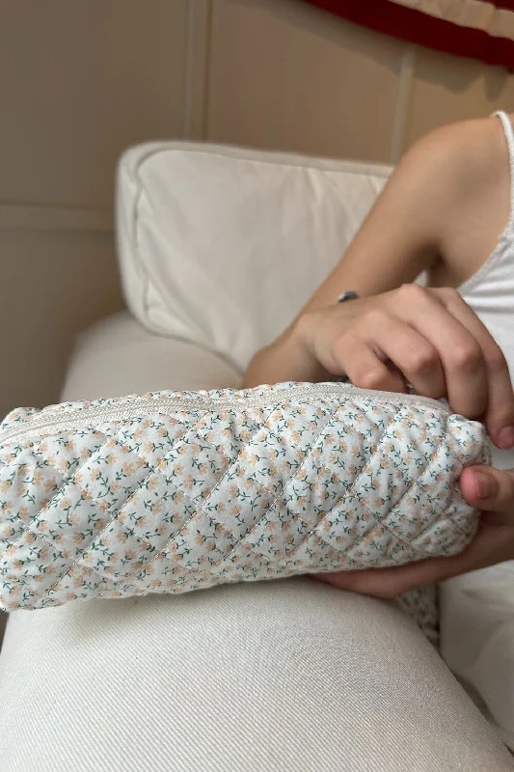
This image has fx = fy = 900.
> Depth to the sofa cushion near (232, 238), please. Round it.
46 inches
